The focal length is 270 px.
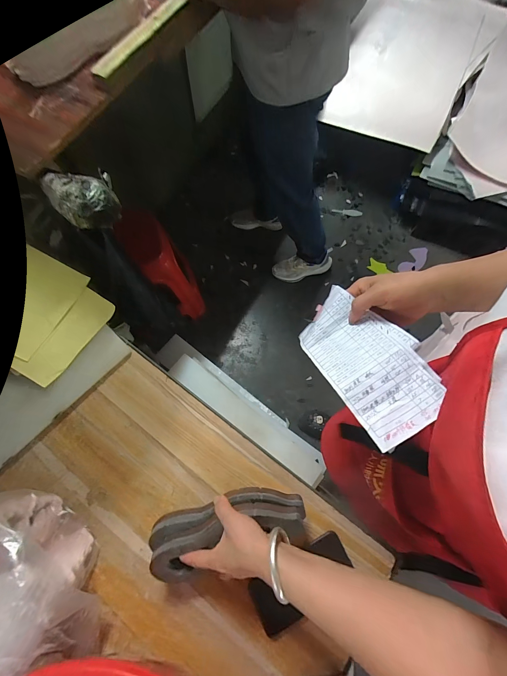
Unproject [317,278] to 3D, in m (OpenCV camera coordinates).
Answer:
(0.319, -0.297, 1.365)

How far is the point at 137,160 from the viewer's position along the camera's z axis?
1103mm

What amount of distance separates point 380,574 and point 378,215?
154.0 cm

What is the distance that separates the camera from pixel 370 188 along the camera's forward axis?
1538mm

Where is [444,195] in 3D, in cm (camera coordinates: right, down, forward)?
(86.5, -64.3, 123.5)

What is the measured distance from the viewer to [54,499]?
17.64 inches

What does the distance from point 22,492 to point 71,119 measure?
59.6cm

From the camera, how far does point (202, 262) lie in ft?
4.228

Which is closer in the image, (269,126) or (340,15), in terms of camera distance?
(340,15)

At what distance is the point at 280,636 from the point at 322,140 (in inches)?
64.62

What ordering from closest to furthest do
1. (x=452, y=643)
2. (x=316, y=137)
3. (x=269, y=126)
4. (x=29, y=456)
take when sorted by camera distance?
(x=452, y=643)
(x=29, y=456)
(x=269, y=126)
(x=316, y=137)

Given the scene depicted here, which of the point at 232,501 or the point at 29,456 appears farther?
the point at 29,456

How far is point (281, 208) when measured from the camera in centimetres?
98.1

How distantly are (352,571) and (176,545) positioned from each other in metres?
0.227

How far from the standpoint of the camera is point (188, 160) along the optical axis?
43.73 inches

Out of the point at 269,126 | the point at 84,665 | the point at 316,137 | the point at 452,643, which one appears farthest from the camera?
the point at 316,137

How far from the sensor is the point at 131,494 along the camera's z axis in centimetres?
46.7

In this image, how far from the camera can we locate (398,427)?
0.922 feet

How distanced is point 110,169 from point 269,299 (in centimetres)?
86.7

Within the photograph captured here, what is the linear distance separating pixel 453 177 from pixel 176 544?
5.334 ft

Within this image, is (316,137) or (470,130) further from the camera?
(470,130)

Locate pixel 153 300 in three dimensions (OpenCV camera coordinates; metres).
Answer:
(-0.266, -0.100, 0.726)

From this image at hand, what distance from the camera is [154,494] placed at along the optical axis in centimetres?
46.5
